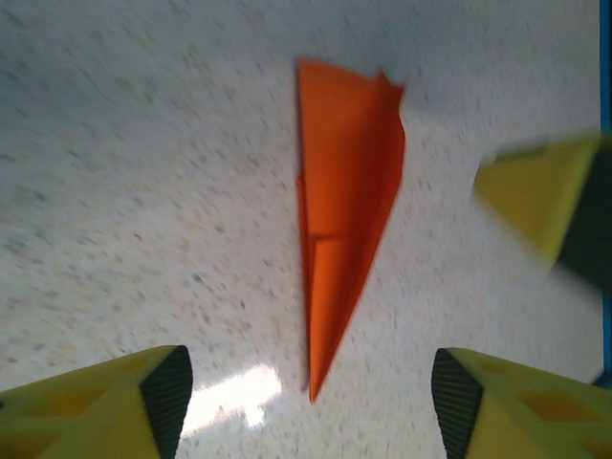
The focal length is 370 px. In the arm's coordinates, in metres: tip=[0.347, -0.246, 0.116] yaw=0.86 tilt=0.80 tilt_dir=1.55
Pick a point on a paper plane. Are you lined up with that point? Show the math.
Paper plane: at (346, 191)
Where the gripper would land if lowered straight down: (176, 301)
Offset right in the image ≈ 0.103 m
Offset up in the image ≈ 0.057 m
Image right, in the arm's axes = (cos(yaw), sin(yaw)) = (cos(0.86), sin(0.86)) = (0.652, 0.758)
Image up, in the arm's axes = (-sin(yaw), cos(yaw)) = (-0.758, 0.652)
Move = offset right × image right + offset up × image up = 0.103 × (0.652, 0.758) + 0.057 × (-0.758, 0.652) = (0.024, 0.115) m
Target = tip + move = (0.347, -0.246) + (0.024, 0.115) = (0.371, -0.131) m
Length of the move = √(0.024² + 0.115²) = 0.117 m
Lined up (within 0.02 m)? 0.117 ≥ 0.02, so no
